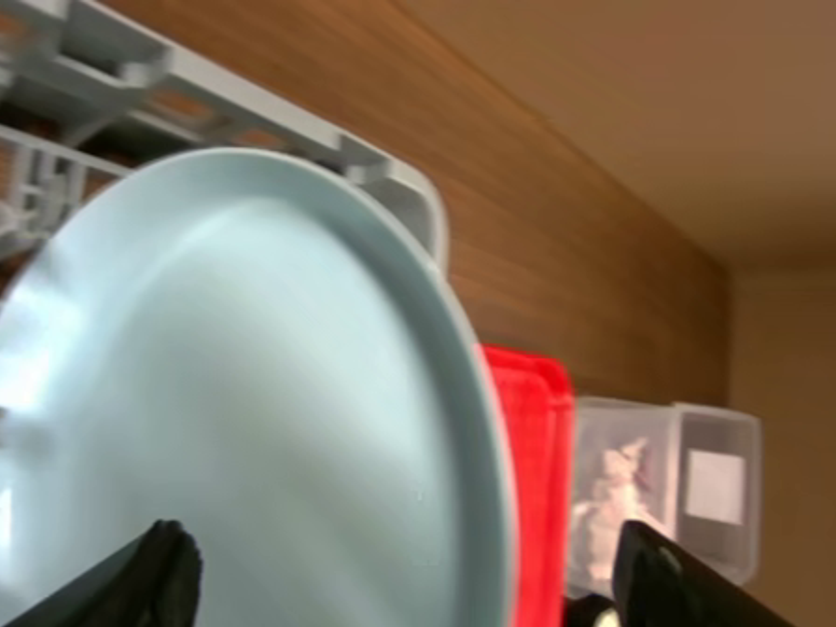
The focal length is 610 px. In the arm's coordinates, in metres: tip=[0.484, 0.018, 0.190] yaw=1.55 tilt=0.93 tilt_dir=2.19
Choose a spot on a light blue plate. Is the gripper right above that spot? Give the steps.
Light blue plate: pixel (239, 411)
Going straight down, the gripper lands at: (82, 456)
Error right in the picture: about 0.017 m
Error up in the picture: about 0.016 m
Picture right, in the arm's axes = (cos(yaw), sin(yaw)) = (cos(1.55), sin(1.55)) = (0.021, 1.000)
Picture up, in the arm's axes = (-sin(yaw), cos(yaw)) = (-1.000, 0.021)
Move = error right * picture right + error up * picture up = 0.017 * (0.021, 1.000) + 0.016 * (-1.000, 0.021) = (-0.016, 0.017) m
Goal = tip + move = (0.484, 0.018) + (-0.016, 0.017) = (0.468, 0.035) m
Distance to move = sqrt((-0.016)^2 + 0.017^2) = 0.023 m
Lined up (within 0.02 m)? 0.023 >= 0.02, so no
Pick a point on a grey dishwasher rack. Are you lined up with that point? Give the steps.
Grey dishwasher rack: pixel (90, 94)
Going straight down, the gripper lands at: (82, 456)
Error right in the picture: about -0.001 m
Error up in the picture: about 0.115 m
Picture right, in the arm's axes = (cos(yaw), sin(yaw)) = (cos(1.55), sin(1.55)) = (0.021, 1.000)
Picture up, in the arm's axes = (-sin(yaw), cos(yaw)) = (-1.000, 0.021)
Move = error right * picture right + error up * picture up = -0.001 * (0.021, 1.000) + 0.115 * (-1.000, 0.021) = (-0.115, 0.001) m
Goal = tip + move = (0.484, 0.018) + (-0.115, 0.001) = (0.369, 0.019) m
Distance to move = sqrt((-0.115)^2 + 0.001^2) = 0.115 m
Lined up (within 0.02 m)? 0.115 >= 0.02, so no
